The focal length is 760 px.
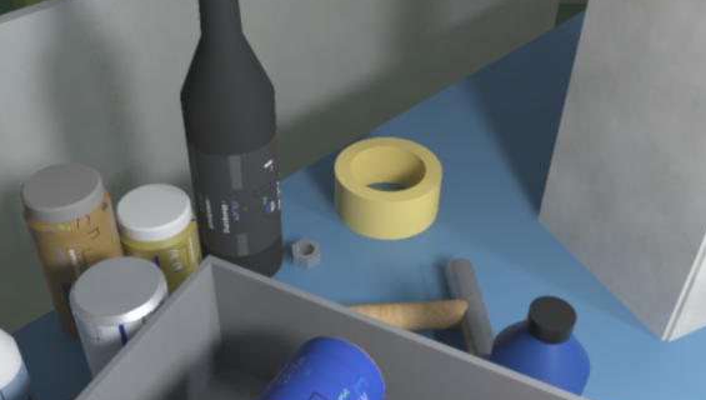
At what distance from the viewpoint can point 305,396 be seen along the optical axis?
443 mm

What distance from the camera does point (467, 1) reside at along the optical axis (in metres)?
1.546

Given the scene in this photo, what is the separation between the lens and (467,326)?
2.103ft

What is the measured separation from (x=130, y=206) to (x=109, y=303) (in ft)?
0.457

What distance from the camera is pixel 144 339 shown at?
19.82 inches

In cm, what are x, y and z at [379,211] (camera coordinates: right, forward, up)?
(2.5, 73.4, -1.1)

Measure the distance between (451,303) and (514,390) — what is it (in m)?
0.174

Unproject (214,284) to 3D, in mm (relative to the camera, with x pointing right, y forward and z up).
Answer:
(-104, 571, -63)

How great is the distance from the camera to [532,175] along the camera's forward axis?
841 mm

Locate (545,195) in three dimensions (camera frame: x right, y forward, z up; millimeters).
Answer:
(191, 759, 4)

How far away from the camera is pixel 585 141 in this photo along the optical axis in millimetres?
682

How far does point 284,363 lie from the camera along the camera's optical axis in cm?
59.0

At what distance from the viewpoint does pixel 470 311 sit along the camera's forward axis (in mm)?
650

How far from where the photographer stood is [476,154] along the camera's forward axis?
2.852 feet
